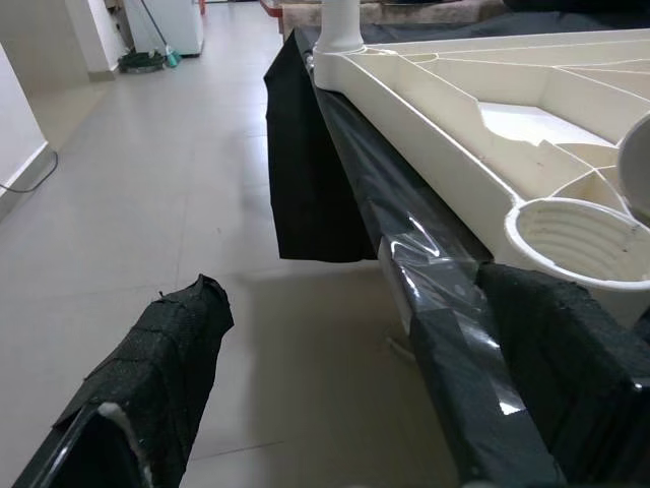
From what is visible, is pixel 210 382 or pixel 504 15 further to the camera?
pixel 504 15

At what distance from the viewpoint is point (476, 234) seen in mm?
225

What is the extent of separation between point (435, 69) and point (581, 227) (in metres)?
0.277

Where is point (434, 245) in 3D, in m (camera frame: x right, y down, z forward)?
(0.055, 0.000, 0.220)

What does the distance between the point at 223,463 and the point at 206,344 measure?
861 mm

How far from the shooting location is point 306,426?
87.4 centimetres

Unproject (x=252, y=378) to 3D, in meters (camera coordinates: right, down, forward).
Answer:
(-0.182, 0.310, 0.964)

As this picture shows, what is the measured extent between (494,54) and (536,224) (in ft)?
1.065

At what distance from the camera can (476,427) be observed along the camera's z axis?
137mm

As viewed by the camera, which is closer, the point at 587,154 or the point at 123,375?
the point at 123,375

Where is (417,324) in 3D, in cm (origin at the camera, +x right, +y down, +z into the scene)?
(3.8, 3.4, 18.0)

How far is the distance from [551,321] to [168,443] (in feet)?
0.236

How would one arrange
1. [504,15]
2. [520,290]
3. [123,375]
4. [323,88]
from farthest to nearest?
[504,15]
[323,88]
[520,290]
[123,375]

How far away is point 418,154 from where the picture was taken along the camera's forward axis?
27.9 cm

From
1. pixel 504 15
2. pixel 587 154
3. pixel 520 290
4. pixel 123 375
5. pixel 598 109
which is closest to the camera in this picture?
pixel 123 375

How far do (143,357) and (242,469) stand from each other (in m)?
0.868

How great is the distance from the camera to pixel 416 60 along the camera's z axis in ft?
1.356

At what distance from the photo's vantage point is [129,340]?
0.072 meters

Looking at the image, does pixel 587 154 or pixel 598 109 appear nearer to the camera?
pixel 587 154

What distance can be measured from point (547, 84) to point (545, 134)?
8.2 cm

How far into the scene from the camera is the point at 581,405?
0.068 m

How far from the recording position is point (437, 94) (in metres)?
0.351

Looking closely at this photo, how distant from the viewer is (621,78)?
13.90 inches
